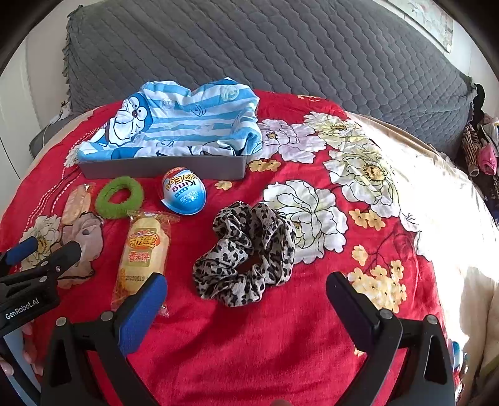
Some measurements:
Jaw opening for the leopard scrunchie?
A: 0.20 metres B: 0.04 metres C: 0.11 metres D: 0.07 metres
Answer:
D
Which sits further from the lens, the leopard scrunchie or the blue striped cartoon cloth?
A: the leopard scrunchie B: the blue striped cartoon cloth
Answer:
B
